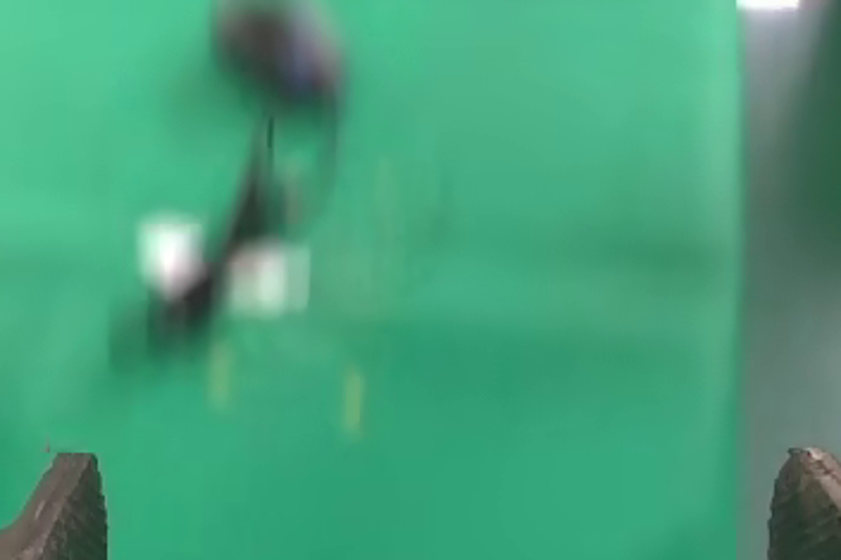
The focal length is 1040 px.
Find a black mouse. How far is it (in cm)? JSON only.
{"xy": [272, 32], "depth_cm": 62.0}
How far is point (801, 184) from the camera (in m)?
1.582
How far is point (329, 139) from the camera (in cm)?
61.0
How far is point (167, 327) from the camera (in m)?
0.533
